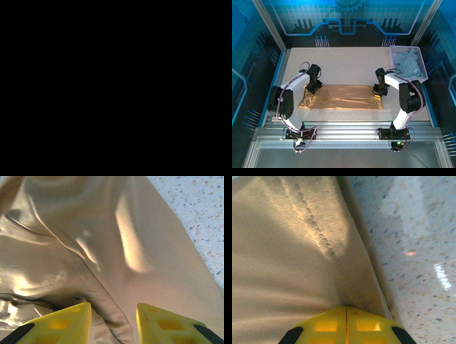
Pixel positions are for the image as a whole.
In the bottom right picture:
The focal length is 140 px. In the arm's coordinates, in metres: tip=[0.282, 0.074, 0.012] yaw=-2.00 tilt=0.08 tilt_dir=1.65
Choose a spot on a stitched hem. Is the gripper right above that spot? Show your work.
Stitched hem: pixel (312, 228)
Where the gripper would land: (346, 308)
Error right in the picture ~ -0.016 m
Error up in the picture ~ 0.057 m
Picture right, in the arm's axes = (cos(yaw), sin(yaw)) = (cos(-2.00), sin(-2.00)) = (-0.416, -0.909)
Picture up, in the arm's axes = (-sin(yaw), cos(yaw)) = (0.909, -0.416)
Move = error right * picture right + error up * picture up = -0.016 * (-0.416, -0.909) + 0.057 * (0.909, -0.416) = (0.058, -0.009) m
Target = tip + move = (0.282, 0.074) + (0.058, -0.009) = (0.340, 0.065) m
Length of the move = sqrt(0.058**2 + (-0.009)**2) = 0.059 m
Lined up (within 0.02 m)? 0.059 >= 0.02, so no
